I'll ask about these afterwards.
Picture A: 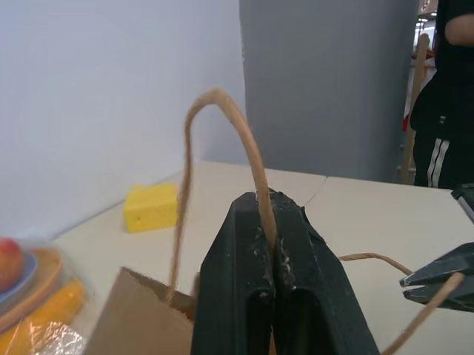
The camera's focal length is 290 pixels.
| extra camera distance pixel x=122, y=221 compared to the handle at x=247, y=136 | 20.0 inches |
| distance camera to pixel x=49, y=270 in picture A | 14.2 inches |
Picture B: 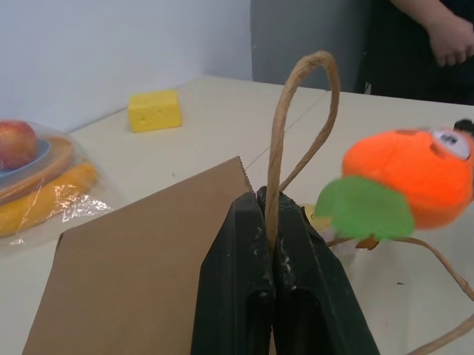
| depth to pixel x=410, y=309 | 9.0 inches |
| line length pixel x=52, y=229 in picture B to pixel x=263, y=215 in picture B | 13.7 inches |
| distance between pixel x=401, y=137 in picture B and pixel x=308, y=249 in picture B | 6.9 inches |
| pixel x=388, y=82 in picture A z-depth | 35.4 inches |
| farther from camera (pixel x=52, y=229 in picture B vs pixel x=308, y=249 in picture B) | Pixel x=52, y=229 in picture B |
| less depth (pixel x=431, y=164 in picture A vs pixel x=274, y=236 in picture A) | Pixel x=274, y=236 in picture A |
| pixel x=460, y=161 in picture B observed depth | 7.2 inches |
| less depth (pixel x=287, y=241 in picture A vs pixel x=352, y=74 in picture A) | Pixel x=287, y=241 in picture A |
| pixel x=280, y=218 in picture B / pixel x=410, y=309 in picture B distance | 8.8 inches |
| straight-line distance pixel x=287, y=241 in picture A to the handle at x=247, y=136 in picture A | 1.1 inches |
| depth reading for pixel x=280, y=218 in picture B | 2.8 inches |
